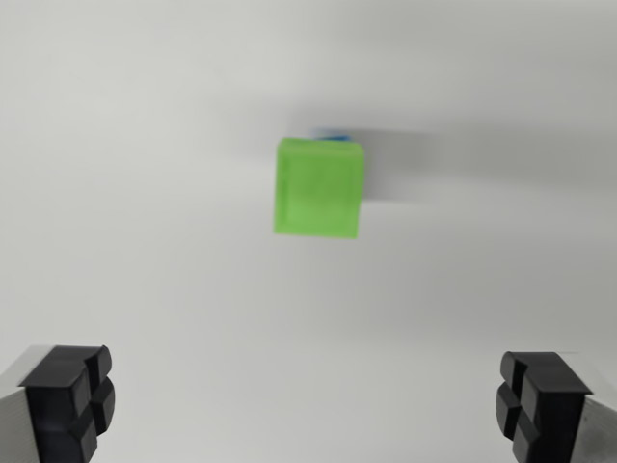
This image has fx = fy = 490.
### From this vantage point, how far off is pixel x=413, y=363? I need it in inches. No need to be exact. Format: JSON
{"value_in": 18}

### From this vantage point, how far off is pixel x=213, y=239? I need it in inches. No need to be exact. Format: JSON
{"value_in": 17}

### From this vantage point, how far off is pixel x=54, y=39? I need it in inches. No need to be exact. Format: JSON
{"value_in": 15}

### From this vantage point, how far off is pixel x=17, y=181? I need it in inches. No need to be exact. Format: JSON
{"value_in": 16}

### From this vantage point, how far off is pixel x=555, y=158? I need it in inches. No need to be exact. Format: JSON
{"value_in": 16}

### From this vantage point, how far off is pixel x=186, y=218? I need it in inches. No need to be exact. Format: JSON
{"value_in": 16}

